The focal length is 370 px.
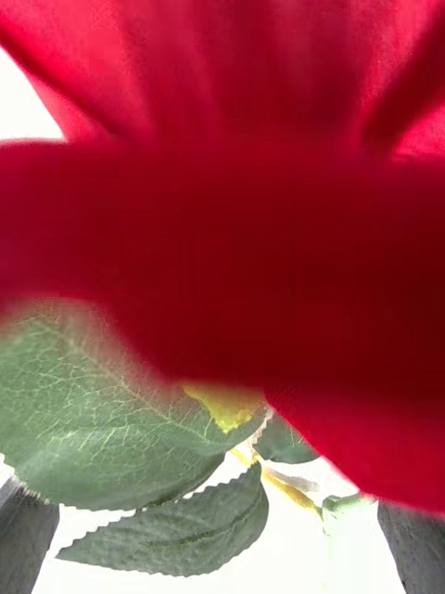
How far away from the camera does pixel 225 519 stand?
89 mm

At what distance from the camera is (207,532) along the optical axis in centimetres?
8.7

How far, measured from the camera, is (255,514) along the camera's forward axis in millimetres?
96

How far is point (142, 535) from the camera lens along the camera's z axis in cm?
8.0

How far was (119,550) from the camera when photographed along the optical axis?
80mm
